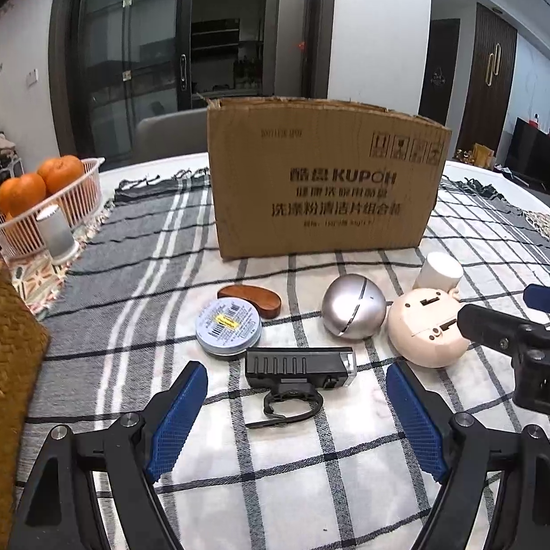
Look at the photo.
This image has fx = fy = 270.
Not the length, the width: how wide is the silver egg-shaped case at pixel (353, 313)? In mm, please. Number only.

51

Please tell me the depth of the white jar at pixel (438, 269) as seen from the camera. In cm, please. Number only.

22.0

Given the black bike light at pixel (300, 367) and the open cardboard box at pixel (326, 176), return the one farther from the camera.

open cardboard box

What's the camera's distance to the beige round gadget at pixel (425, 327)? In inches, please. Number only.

7.1

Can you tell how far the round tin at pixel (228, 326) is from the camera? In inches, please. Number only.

7.6

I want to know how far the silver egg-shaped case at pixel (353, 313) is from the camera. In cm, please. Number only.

19.7

